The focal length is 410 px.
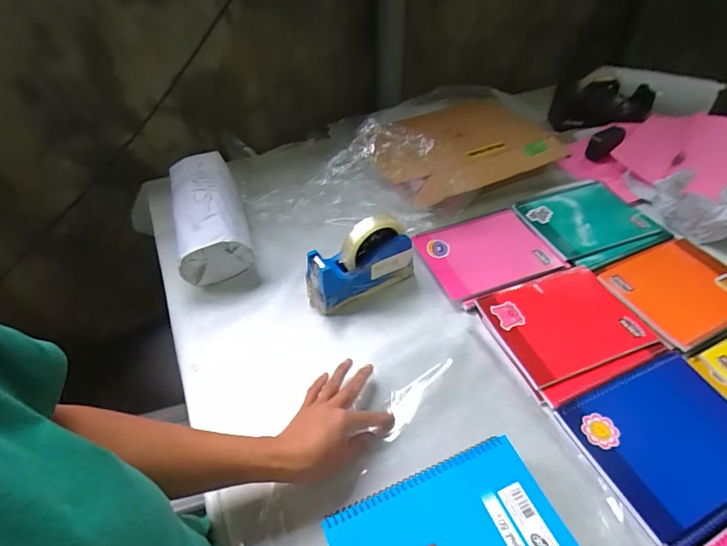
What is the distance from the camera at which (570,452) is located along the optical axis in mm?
454

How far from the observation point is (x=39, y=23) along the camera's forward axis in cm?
71.5

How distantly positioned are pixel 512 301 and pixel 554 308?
2.37 inches

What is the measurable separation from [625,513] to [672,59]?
1.33 metres

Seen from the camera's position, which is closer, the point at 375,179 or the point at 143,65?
the point at 375,179

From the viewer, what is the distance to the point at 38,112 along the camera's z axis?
773 millimetres

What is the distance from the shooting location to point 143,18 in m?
0.74

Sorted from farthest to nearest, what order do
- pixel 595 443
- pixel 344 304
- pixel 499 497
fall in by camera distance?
pixel 344 304
pixel 595 443
pixel 499 497

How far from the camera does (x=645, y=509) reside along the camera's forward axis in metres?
0.41

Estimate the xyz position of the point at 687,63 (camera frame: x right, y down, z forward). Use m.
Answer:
(0.968, -0.626, 1.215)

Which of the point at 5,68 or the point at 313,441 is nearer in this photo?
the point at 313,441

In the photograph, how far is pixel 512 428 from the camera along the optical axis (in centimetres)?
48.0

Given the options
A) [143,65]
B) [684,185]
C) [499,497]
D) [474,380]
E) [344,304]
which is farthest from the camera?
[143,65]

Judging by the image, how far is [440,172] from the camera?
0.69 metres

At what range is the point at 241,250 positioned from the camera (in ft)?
1.99

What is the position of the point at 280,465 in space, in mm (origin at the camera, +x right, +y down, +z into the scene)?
(-79, 185, 390)

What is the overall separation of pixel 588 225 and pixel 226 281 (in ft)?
2.02

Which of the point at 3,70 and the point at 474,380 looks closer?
the point at 474,380

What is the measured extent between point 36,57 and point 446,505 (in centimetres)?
97.8

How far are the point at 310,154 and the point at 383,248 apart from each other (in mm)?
398

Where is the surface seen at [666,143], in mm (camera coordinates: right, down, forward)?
(633, -270, 850)

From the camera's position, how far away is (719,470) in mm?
434

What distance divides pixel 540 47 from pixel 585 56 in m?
0.15
